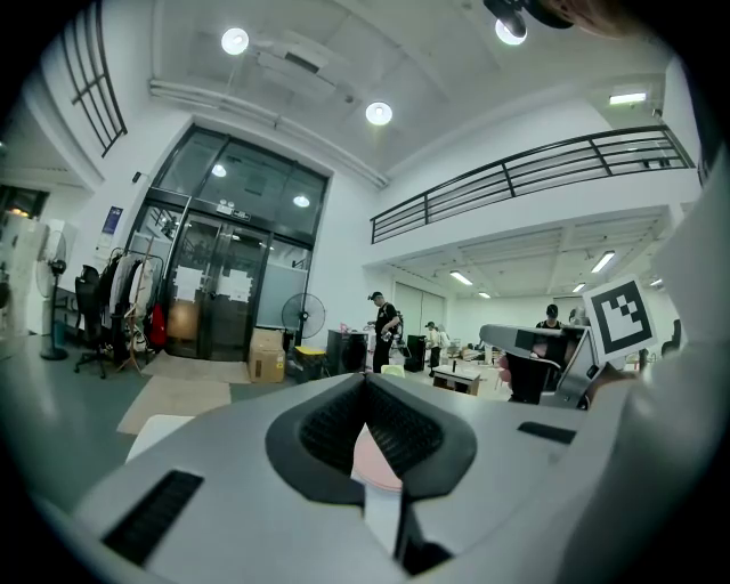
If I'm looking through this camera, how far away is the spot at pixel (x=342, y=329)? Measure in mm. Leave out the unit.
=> 3172
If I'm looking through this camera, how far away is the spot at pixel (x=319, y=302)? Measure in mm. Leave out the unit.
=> 3456
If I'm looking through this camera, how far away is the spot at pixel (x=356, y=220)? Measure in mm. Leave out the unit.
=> 4392
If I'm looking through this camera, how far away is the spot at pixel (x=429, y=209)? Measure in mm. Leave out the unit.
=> 3319
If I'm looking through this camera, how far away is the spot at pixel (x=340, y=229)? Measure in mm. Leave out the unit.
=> 4087
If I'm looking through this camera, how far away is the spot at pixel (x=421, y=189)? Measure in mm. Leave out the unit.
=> 3620
